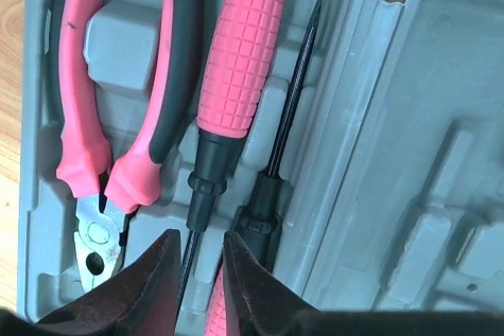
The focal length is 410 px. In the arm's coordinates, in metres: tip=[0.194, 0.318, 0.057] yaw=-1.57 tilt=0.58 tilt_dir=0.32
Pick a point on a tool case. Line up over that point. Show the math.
Tool case: at (420, 169)
Where the gripper would land: (216, 213)
Gap right in the image ≈ 0.080 m
Gap up in the image ≈ 0.022 m
Image right, in the arm's axes = (cos(yaw), sin(yaw)) = (cos(-1.57), sin(-1.57)) = (0.001, -1.000)
Image up, in the arm's axes = (-sin(yaw), cos(yaw)) = (1.000, 0.001)
Move = gap right × image right + gap up × image up = 0.080 × (0.001, -1.000) + 0.022 × (1.000, 0.001) = (0.022, -0.080) m
Goal = tip + move = (0.194, 0.318) + (0.022, -0.080) = (0.216, 0.238) m
Distance to move = √(0.022² + (-0.080)²) = 0.083 m
Lined up before the move (within 0.02 m)? 0.083 ≥ 0.02, so no
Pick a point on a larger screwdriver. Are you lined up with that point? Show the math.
Larger screwdriver: at (256, 227)
Where the gripper would land: (216, 213)
Gap right in the image ≈ 0.017 m
Gap up in the image ≈ -0.003 m
Image right, in the arm's axes = (cos(yaw), sin(yaw)) = (cos(-1.57), sin(-1.57)) = (0.001, -1.000)
Image up, in the arm's axes = (-sin(yaw), cos(yaw)) = (1.000, 0.001)
Move = gap right × image right + gap up × image up = 0.017 × (0.001, -1.000) + (-0.003) × (1.000, 0.001) = (-0.003, -0.017) m
Goal = tip + move = (0.194, 0.318) + (-0.003, -0.017) = (0.191, 0.301) m
Distance to move = √((-0.003)² + (-0.017)²) = 0.017 m
Lined up (within 0.02 m)? 0.017 < 0.02, so yes
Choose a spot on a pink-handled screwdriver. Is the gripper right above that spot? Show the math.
Pink-handled screwdriver: at (248, 21)
Where the gripper would land: (216, 213)
Gap right in the image ≈ 0.013 m
Gap up in the image ≈ 0.075 m
Image right, in the arm's axes = (cos(yaw), sin(yaw)) = (cos(-1.57), sin(-1.57)) = (0.001, -1.000)
Image up, in the arm's axes = (-sin(yaw), cos(yaw)) = (1.000, 0.001)
Move = gap right × image right + gap up × image up = 0.013 × (0.001, -1.000) + 0.075 × (1.000, 0.001) = (0.075, -0.013) m
Goal = tip + move = (0.194, 0.318) + (0.075, -0.013) = (0.269, 0.305) m
Distance to move = √(0.075² + (-0.013)²) = 0.076 m
Lined up (within 0.02 m)? 0.076 ≥ 0.02, so no
